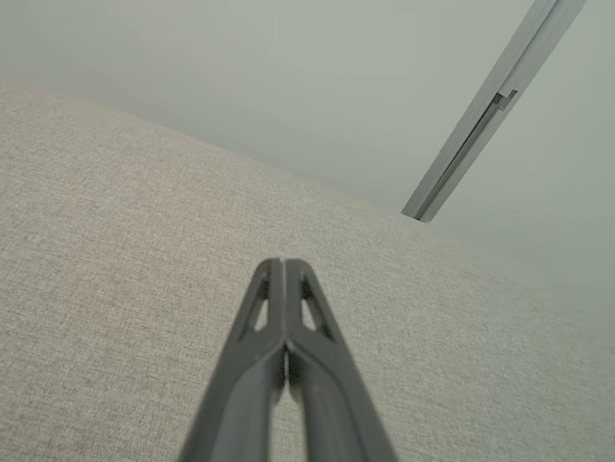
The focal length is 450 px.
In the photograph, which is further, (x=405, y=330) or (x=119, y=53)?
(x=119, y=53)

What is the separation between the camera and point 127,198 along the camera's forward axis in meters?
0.30

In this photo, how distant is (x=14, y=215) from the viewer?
0.829 feet

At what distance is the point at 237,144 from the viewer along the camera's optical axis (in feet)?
2.25

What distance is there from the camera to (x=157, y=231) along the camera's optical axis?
0.29m

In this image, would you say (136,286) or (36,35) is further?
(36,35)

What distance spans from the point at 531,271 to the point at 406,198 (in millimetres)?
299

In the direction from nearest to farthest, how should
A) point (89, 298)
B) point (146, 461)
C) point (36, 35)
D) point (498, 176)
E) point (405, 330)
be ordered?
point (146, 461) → point (89, 298) → point (405, 330) → point (36, 35) → point (498, 176)

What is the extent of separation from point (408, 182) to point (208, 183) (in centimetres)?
45.0

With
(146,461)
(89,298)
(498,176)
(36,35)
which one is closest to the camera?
(146,461)

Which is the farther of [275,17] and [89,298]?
[275,17]

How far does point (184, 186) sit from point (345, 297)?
0.498ft

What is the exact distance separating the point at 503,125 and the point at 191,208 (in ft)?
1.83

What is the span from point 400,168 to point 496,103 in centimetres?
17.1

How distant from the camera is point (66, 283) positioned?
9.00 inches

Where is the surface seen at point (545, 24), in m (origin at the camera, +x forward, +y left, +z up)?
(0.610, -0.330, 0.286)

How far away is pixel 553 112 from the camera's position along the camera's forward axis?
679 millimetres

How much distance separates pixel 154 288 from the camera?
24.8 centimetres

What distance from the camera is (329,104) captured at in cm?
65.5

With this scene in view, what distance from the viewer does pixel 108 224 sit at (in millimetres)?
275

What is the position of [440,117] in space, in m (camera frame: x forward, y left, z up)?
(0.673, -0.200, 0.171)

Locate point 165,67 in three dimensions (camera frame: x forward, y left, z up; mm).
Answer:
(612, 202, 231)

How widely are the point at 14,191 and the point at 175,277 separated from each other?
4.61 inches
